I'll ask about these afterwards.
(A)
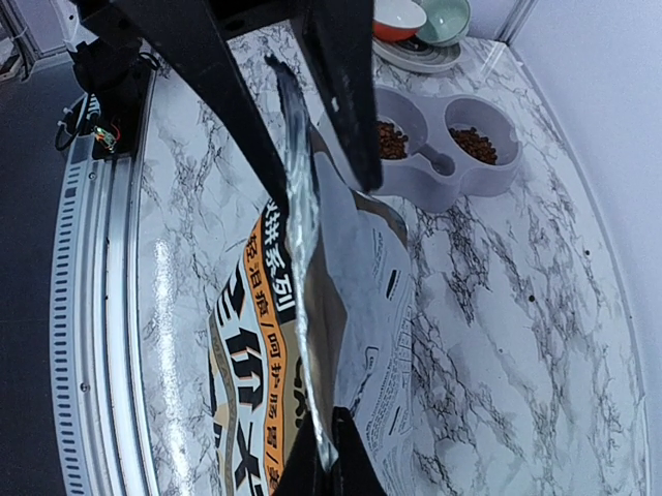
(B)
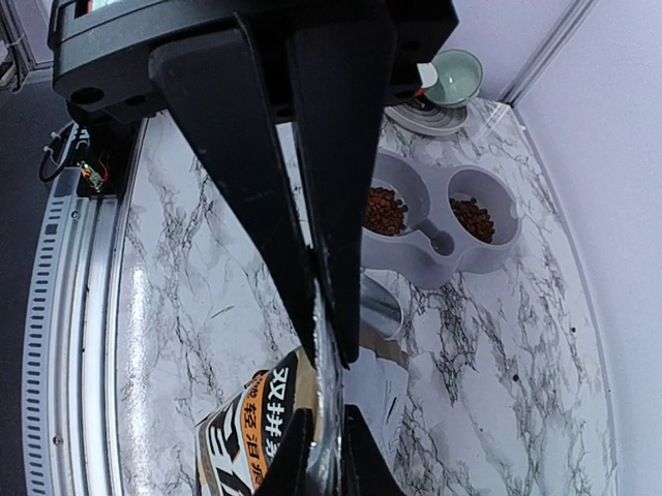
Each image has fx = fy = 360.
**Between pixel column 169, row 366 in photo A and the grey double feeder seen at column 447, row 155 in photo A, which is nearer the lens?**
pixel column 169, row 366 in photo A

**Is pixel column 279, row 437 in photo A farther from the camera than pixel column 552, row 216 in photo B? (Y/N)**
N

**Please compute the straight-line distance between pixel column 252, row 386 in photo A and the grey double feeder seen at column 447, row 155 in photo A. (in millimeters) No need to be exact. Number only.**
378

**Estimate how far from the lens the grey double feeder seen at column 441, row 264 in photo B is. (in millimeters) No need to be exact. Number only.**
405

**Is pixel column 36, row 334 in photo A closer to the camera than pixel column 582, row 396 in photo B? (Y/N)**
Y

